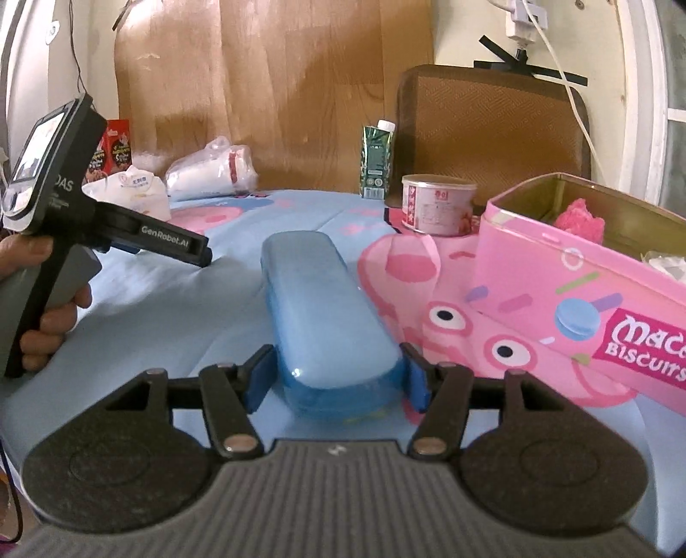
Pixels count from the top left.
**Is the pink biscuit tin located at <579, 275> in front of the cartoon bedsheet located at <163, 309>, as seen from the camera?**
Yes

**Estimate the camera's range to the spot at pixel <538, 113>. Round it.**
That's 42 centimeters.

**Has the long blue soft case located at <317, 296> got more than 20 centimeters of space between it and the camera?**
No

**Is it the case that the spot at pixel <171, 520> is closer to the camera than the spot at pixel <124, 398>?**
Yes

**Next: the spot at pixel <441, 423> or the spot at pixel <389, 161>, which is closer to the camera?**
The spot at pixel <441, 423> is closest.

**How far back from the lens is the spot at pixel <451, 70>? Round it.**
Approximately 44 centimeters.

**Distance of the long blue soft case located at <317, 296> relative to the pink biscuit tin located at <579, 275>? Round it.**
14 centimeters or so.

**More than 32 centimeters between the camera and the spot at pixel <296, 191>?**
Yes

